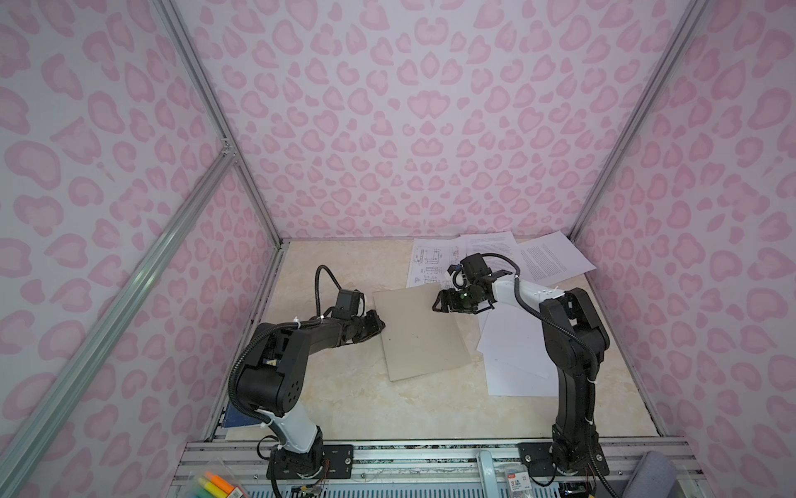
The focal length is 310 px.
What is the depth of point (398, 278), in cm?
111.3
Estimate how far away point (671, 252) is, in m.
0.82
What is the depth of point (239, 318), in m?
1.03
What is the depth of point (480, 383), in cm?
87.1
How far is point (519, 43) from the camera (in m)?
0.78
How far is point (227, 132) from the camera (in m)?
0.91
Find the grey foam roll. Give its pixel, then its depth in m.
(656, 474), 0.700 m
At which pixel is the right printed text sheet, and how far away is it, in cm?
(552, 258), 117.0 cm
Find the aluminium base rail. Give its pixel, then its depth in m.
(396, 467), 0.740 m
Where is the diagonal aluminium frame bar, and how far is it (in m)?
(94, 340), 0.533 m
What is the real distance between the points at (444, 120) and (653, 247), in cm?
70.2
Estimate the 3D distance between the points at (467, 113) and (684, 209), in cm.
61.8
